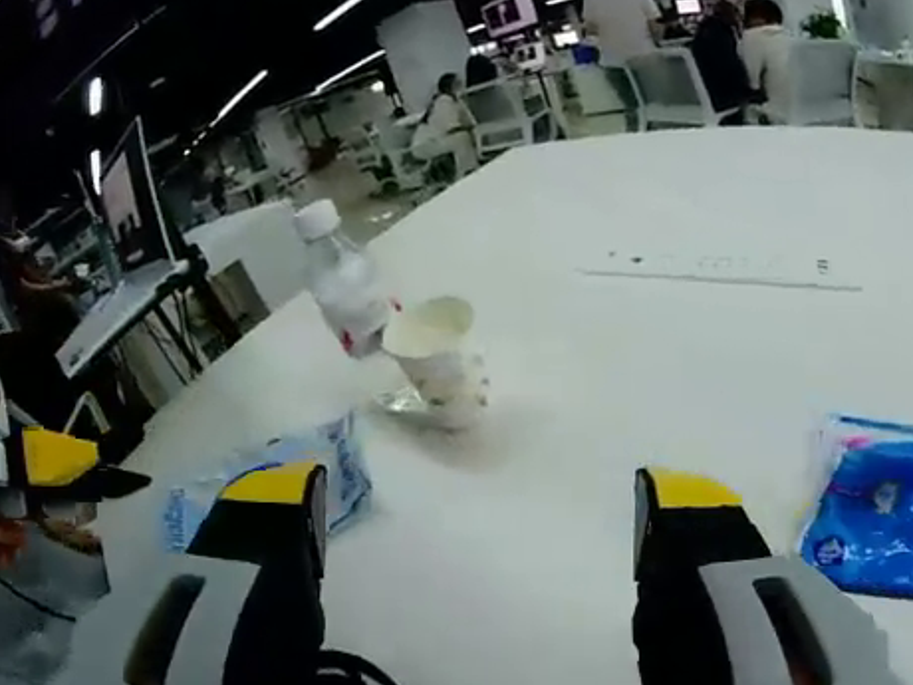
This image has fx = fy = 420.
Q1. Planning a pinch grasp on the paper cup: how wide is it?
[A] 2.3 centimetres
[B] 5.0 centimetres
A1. B

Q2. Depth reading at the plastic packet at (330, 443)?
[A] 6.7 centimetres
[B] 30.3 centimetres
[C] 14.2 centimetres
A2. B

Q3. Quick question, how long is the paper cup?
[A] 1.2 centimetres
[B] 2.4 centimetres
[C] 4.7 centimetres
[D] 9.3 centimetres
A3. D

